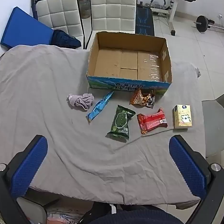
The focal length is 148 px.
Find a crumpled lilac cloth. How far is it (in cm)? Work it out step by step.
Location: (81, 100)
Edges: (68, 102), (92, 102)
Size in the image = 92 − 68 = 24 px
Real size ≈ 9.7 cm
Depth = focal length × real size ÷ size in the image = 148 × 9.7 ÷ 24 = 59.8 cm
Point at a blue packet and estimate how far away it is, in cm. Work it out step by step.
Location: (100, 106)
Edges: (87, 120), (112, 91)
Size in the image = √((112 − 87)² + (120 − 91)²) = 38 px
Real size ≈ 15.3 cm
Depth = focal length × real size ÷ size in the image = 148 × 15.3 ÷ 38 = 59.6 cm
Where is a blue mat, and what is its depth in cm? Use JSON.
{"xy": [25, 29], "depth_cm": 85.7}
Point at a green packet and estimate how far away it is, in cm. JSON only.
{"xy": [120, 122], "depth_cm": 53.2}
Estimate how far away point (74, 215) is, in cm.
84.6
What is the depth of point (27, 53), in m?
0.741
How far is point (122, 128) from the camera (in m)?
0.520
